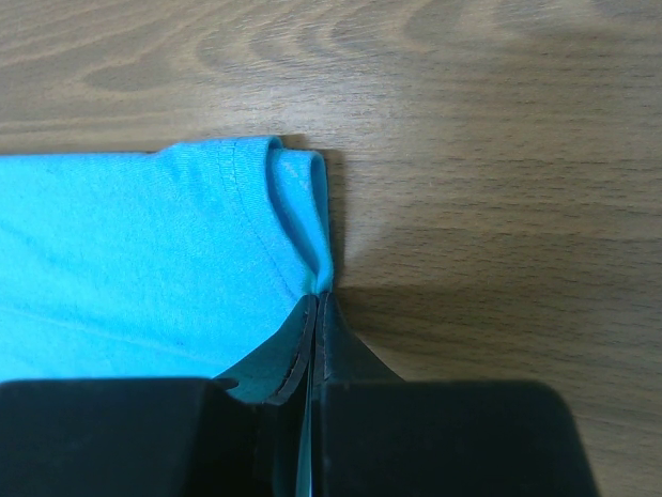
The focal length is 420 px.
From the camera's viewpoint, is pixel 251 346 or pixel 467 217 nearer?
pixel 467 217

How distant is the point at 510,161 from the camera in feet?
0.391

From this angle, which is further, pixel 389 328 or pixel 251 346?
pixel 251 346

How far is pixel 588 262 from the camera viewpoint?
4.64 inches

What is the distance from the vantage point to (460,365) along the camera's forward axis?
0.141 meters

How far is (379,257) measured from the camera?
0.143 meters

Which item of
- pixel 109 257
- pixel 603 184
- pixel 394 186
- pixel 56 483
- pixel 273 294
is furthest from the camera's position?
pixel 109 257

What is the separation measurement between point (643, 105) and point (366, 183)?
0.250 feet

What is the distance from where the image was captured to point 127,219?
0.176 metres

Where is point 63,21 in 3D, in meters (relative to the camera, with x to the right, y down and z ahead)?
(-0.107, -0.091, 0.168)

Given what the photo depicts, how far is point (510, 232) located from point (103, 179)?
6.13 inches

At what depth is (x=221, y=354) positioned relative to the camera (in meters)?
0.178

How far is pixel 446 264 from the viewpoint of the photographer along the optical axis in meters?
0.134

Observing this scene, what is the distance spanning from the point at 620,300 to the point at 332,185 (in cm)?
9.2

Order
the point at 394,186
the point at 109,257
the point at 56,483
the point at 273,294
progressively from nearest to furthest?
the point at 56,483 < the point at 394,186 < the point at 273,294 < the point at 109,257

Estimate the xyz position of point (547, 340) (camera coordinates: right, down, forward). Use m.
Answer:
(0.066, 0.028, 0.128)

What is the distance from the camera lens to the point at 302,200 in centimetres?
14.0

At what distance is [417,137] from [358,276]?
50 millimetres

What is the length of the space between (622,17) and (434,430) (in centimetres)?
11.7

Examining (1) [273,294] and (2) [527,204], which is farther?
(1) [273,294]

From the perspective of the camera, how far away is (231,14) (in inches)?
5.51

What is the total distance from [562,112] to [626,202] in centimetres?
2.9

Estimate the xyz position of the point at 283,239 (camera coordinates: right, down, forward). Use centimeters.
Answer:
(-1.6, -0.3, 14.6)
